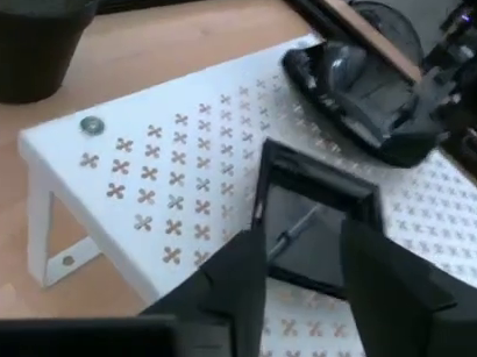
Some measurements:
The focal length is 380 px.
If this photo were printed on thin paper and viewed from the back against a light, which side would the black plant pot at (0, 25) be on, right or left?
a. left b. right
b
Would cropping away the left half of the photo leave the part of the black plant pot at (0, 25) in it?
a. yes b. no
b
